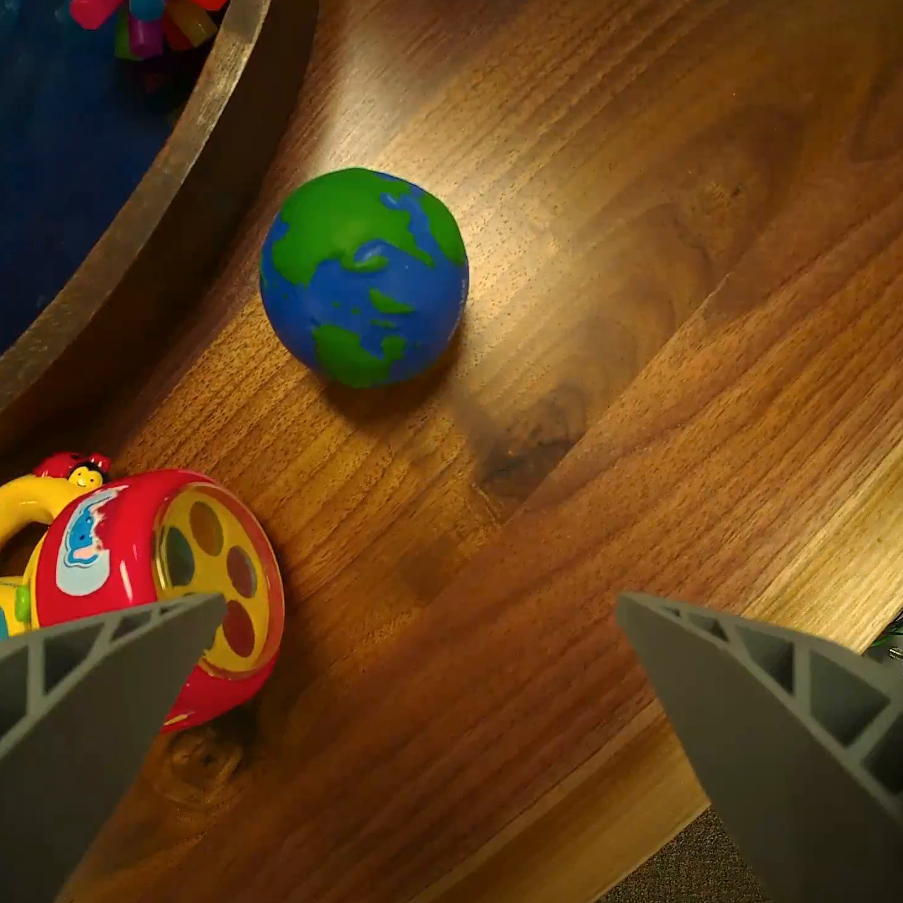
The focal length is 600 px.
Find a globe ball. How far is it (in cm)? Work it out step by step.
Pixel: (366, 277)
Endpoints: (323, 376), (402, 179)
Size in pixels = √((402 − 323)² + (376 − 179)²) = 212 px
Real size ≈ 5.9 cm
Depth = focal length × real size ÷ size in pixels = 600 × 5.9 ÷ 212 = 16.7 cm
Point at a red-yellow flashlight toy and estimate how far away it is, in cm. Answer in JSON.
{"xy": [141, 577], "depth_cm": 14.7}
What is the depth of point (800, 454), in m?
0.204
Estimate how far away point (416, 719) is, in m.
0.215
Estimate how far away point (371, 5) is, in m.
0.220
